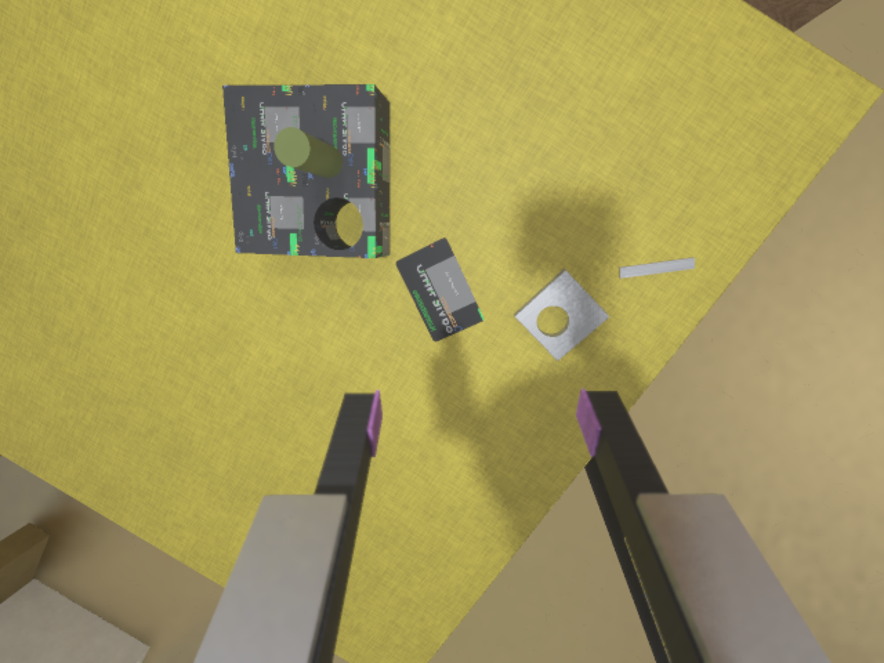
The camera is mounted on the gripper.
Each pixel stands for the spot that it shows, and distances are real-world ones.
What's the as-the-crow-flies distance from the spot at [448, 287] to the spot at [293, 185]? Roughly 6.2 in.
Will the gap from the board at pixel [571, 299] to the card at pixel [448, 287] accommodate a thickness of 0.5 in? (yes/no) Yes.
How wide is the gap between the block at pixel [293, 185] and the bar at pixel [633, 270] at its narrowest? Roughly 8.2 in.
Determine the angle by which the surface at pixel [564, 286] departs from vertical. Roughly 90 degrees.
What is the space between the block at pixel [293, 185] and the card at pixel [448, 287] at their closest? Roughly 0.3 in.
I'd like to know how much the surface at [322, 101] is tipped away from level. Roughly 0 degrees.
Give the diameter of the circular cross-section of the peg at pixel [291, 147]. Roughly 1.0 in.
